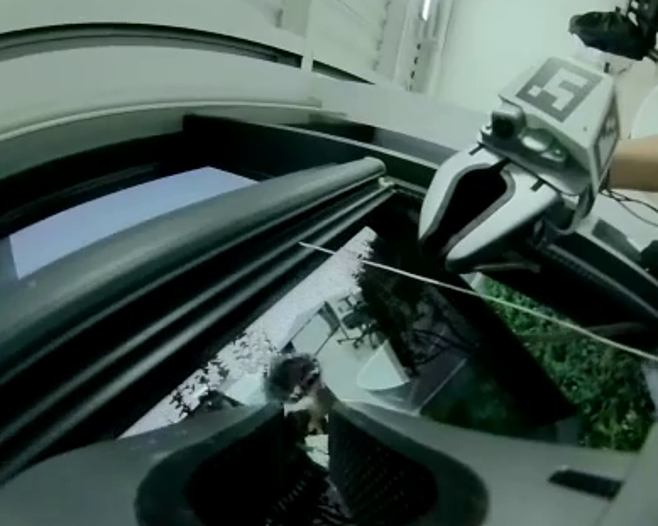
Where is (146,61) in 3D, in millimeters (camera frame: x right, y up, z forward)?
(-517, 601, 528)

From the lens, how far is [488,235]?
0.555 ft

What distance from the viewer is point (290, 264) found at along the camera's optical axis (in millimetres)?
242

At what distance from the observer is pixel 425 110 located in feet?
3.66

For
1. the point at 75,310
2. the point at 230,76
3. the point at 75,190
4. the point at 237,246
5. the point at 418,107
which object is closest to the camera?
the point at 75,310

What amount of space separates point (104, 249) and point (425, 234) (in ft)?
0.82

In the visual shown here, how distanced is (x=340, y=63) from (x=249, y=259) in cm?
212.6

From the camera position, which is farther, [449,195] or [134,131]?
[134,131]

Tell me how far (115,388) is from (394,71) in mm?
3289

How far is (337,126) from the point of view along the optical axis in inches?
51.31

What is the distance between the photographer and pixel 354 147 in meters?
0.54

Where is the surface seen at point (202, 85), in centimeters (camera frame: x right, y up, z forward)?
(-43.1, 63.1, 73.1)

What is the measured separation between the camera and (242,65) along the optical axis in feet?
2.73

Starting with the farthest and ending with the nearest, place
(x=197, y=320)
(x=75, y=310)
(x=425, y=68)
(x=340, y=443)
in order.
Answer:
(x=425, y=68) > (x=197, y=320) > (x=75, y=310) > (x=340, y=443)

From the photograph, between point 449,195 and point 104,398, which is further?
point 449,195

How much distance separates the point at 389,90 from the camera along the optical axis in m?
1.15

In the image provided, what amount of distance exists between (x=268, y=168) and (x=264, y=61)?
2.177 feet

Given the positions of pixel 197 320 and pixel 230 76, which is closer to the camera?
pixel 197 320

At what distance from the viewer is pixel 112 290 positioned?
0.439ft

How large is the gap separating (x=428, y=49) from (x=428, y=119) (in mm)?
3357

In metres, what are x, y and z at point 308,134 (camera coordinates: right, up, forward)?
(-0.045, 0.310, 0.578)

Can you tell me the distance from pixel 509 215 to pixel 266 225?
210mm

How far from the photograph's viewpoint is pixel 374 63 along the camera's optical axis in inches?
94.07
